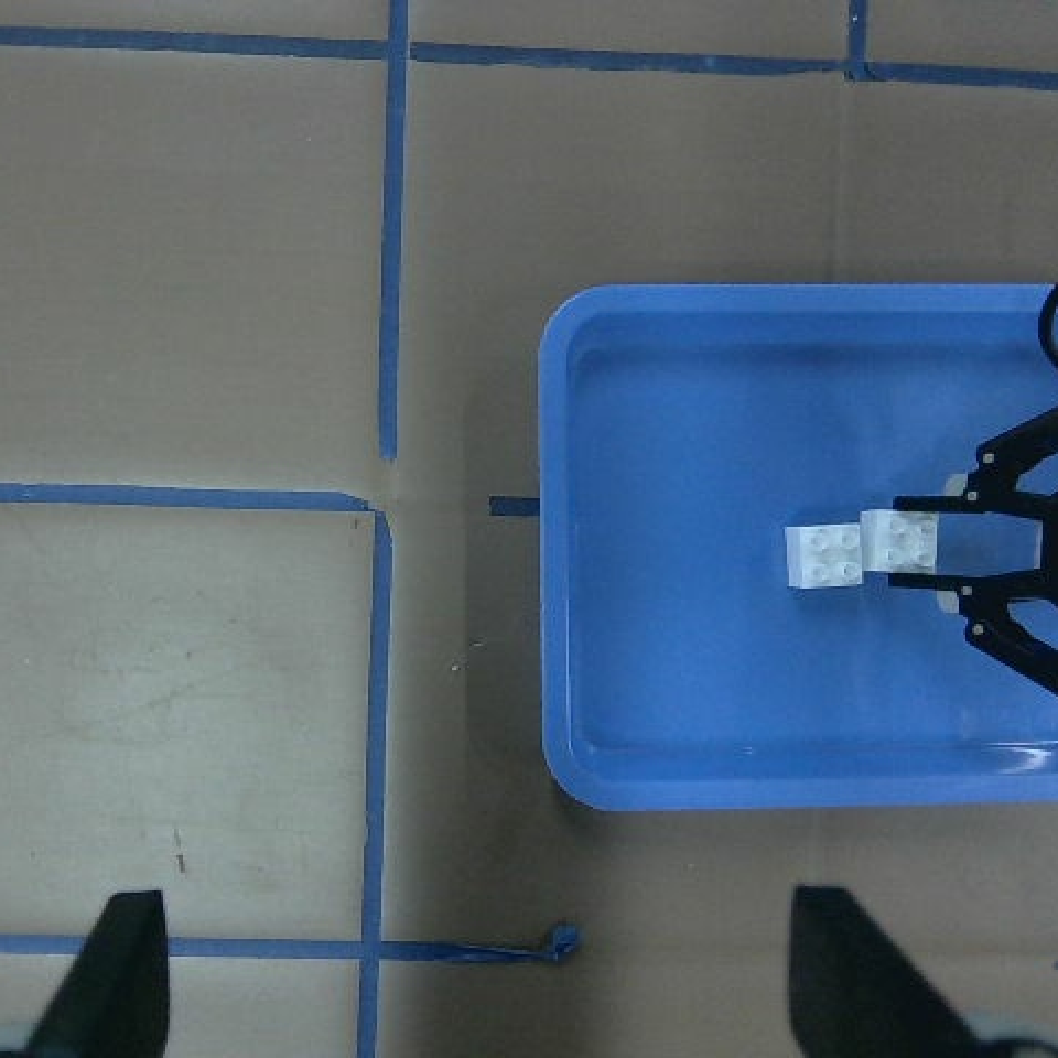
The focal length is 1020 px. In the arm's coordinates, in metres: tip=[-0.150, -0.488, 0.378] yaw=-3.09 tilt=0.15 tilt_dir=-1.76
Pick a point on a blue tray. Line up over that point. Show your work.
Blue tray: at (715, 417)
Spot straight below the gripper: (409, 663)
Gap right in the picture ≈ 0.167 m
Gap up in the picture ≈ 0.129 m
Picture right, in the arm's axes = (cos(yaw), sin(yaw)) = (cos(-3.09), sin(-3.09)) = (-0.999, -0.052)
Picture up, in the arm's axes = (-sin(yaw), cos(yaw)) = (0.052, -0.999)
Move = gap right × picture right + gap up × picture up = 0.167 × (-0.999, -0.052) + 0.129 × (0.052, -0.999) = (-0.160, -0.138) m
Target = tip + move = (-0.150, -0.488) + (-0.160, -0.138) = (-0.310, -0.626) m
Length of the move = √((-0.160)² + (-0.138)²) = 0.211 m
Lined up to begin with (within 0.02 m)? 0.211 ≥ 0.02, so no
